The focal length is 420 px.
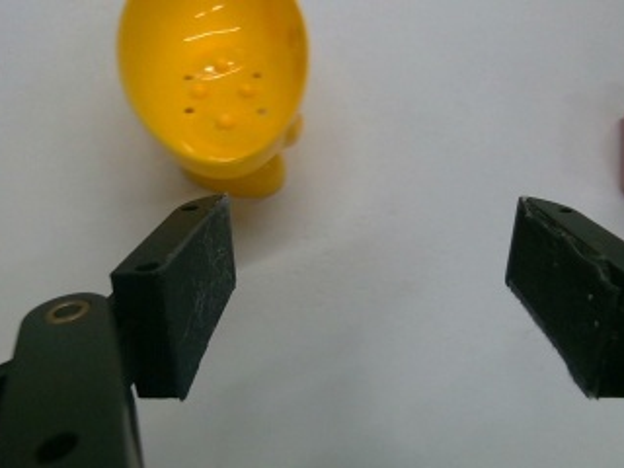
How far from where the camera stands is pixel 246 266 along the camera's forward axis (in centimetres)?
18.5

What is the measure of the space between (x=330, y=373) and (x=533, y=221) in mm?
102

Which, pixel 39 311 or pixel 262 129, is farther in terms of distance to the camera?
pixel 262 129

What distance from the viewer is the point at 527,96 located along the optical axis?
263mm

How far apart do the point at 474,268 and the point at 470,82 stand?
132 millimetres

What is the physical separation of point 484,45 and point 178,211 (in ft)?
0.872

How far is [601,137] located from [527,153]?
0.198ft

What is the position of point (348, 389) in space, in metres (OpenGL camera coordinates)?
(0.014, -0.061, -0.165)

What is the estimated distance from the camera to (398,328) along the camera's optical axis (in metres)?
0.179

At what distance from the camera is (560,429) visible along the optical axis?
16.6 centimetres

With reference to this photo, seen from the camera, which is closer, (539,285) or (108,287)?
(539,285)

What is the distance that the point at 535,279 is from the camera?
9.5cm

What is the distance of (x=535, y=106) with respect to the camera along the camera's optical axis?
259mm

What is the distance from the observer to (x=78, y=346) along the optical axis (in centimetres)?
6.7

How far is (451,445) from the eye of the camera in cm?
15.8

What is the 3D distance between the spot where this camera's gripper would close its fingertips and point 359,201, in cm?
10.2

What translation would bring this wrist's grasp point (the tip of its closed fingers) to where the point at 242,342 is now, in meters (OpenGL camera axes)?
(-0.040, -0.047, -0.062)

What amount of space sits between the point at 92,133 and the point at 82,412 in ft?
0.605

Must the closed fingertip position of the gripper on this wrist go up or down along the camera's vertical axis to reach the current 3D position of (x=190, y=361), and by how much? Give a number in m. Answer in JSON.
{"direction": "down", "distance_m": 0.030}

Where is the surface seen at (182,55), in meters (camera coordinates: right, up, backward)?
(-0.060, 0.083, -0.201)

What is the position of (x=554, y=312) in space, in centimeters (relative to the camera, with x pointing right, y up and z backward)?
(5.2, -1.7, -8.7)

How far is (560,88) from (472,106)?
0.074 meters

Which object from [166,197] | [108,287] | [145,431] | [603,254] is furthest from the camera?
[166,197]

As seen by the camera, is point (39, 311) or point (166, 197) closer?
point (39, 311)

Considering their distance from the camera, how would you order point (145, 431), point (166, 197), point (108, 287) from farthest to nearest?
1. point (166, 197)
2. point (108, 287)
3. point (145, 431)

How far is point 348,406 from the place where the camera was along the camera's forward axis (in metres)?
0.162

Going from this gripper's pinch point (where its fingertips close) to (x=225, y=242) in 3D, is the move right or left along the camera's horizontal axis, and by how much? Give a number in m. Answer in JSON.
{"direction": "left", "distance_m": 0.034}
